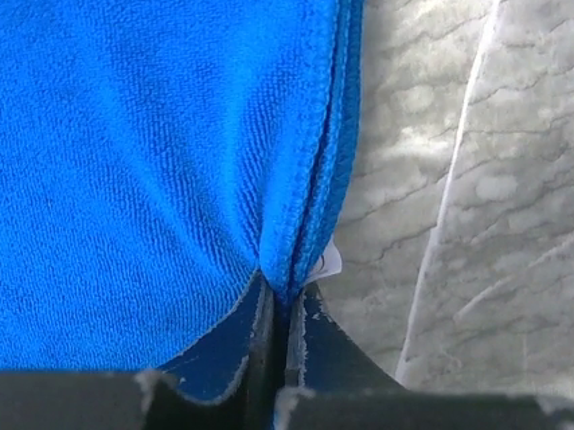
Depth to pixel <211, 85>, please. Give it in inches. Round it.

The camera is separated from pixel <211, 85> by 5 in.

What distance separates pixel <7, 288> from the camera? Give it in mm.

The depth of pixel <7, 288> is 167 mm.

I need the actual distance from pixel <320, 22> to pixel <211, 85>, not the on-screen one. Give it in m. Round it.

The actual distance between pixel <320, 22> and pixel <211, 85> is close to 0.03 m.

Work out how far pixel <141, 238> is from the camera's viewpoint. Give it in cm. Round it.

From where the picture was taken, pixel <141, 238> is about 15 cm away.

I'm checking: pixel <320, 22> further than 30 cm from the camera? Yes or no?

no

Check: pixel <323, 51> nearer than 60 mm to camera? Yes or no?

no

